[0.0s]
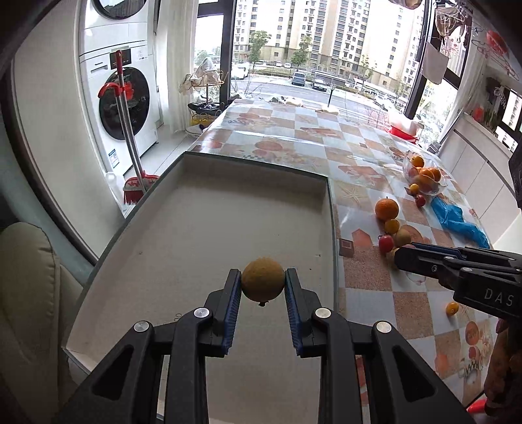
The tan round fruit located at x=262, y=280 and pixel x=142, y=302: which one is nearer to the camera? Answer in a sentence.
Between the tan round fruit located at x=262, y=280 and pixel x=142, y=302, the lens is nearest to the tan round fruit located at x=262, y=280.

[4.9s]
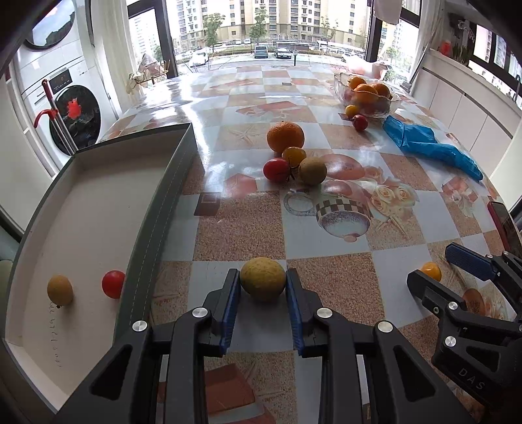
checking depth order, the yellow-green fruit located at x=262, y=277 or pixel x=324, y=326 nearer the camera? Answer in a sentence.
Of the two, the yellow-green fruit located at x=262, y=277 and pixel x=324, y=326, the one nearest the camera is pixel x=324, y=326.

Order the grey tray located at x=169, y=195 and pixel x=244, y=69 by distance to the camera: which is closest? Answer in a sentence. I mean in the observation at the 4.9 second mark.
Depth-wise, of the grey tray located at x=169, y=195 and pixel x=244, y=69, the nearer is the grey tray located at x=169, y=195.

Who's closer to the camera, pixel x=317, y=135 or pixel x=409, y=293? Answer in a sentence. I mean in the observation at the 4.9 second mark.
Of pixel x=317, y=135 and pixel x=409, y=293, the one in front from the camera's view is pixel x=409, y=293.

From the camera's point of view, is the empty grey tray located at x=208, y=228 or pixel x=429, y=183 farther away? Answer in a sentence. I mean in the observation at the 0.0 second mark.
Of the pair pixel x=429, y=183 and the empty grey tray located at x=208, y=228, the one farther out is pixel x=429, y=183.

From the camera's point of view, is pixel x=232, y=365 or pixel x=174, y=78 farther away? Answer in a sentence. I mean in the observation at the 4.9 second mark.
Of pixel x=174, y=78 and pixel x=232, y=365, the one sitting further away is pixel x=174, y=78.

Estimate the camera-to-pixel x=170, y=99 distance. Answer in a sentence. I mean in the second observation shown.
The z-distance from the camera to pixel x=170, y=99 is 33.5 cm.

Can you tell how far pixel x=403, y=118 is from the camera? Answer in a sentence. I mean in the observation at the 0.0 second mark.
Measured from the camera, pixel x=403, y=118 is 117.1 cm away.

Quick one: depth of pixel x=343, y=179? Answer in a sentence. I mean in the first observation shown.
Along the camera's viewing axis, pixel x=343, y=179 is 32.0 cm out.

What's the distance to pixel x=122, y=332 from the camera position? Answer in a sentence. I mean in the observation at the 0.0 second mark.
Along the camera's viewing axis, pixel x=122, y=332 is 12.9 cm out.

